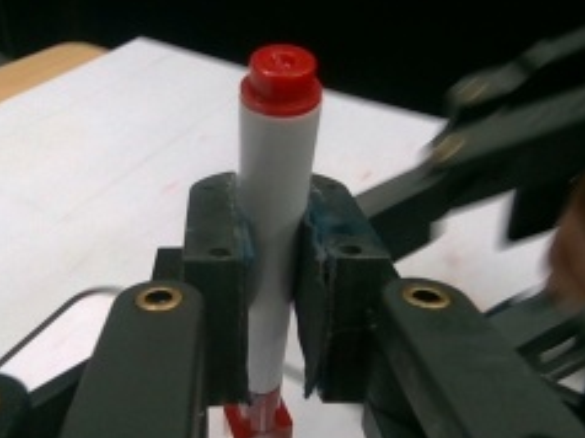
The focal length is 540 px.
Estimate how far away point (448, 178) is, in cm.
13.4
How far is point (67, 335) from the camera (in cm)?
24.7
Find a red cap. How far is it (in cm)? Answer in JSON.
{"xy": [281, 87], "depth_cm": 8.1}
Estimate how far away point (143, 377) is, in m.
0.061
